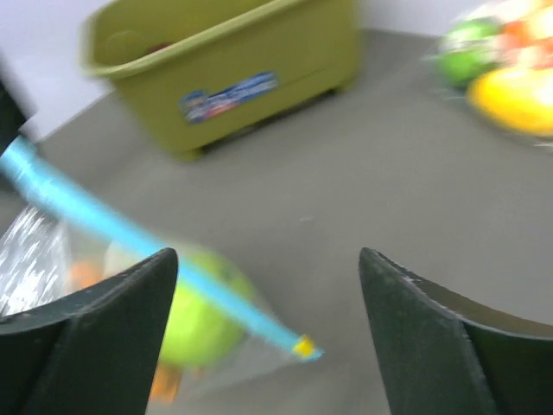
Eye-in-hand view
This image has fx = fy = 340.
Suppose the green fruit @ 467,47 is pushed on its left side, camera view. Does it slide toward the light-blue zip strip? no
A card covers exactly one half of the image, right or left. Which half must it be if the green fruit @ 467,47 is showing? left
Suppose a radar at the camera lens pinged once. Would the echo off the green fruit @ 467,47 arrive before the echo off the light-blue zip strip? no
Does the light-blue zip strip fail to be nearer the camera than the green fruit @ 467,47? no
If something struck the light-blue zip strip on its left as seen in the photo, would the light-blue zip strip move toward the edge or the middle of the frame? the middle
